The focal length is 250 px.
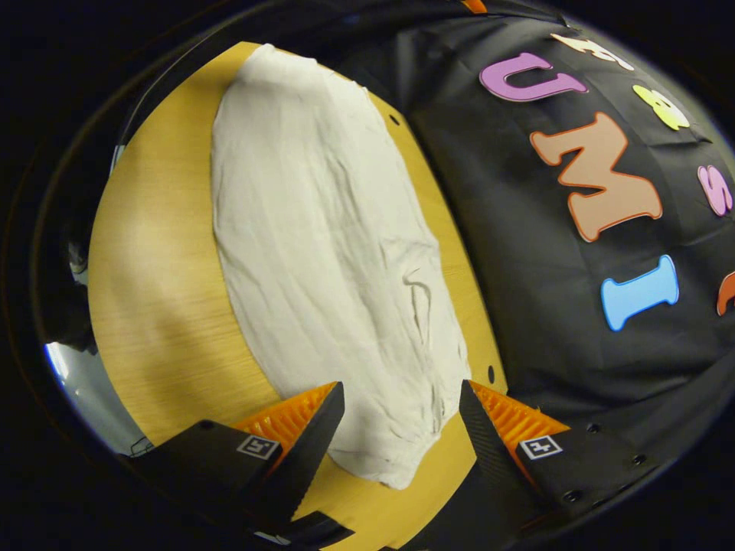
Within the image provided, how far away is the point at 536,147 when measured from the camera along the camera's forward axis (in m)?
0.460

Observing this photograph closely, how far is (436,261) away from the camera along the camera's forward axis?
48.5cm

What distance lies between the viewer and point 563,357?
51.3 cm

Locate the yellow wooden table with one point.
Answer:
[157, 306]

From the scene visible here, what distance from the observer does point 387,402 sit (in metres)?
0.235

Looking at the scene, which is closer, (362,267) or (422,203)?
(362,267)

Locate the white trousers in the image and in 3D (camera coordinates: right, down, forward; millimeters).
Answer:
(325, 252), at (-44, -27, 256)

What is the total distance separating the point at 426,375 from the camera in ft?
0.914

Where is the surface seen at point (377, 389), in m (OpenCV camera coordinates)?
(0.007, 0.138, 0.235)

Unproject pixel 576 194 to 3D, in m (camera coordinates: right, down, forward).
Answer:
(0.529, -0.250, 0.432)

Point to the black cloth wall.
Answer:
(524, 291)

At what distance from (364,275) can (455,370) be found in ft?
0.847

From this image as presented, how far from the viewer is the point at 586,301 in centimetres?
46.0

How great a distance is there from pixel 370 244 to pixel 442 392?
254 mm

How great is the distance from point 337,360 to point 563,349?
26.77 inches

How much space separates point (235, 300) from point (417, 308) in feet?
0.864

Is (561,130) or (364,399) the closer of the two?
(364,399)

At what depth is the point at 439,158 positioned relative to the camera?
28.43 inches

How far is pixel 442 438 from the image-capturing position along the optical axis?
0.299 meters

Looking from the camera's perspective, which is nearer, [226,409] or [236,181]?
[226,409]
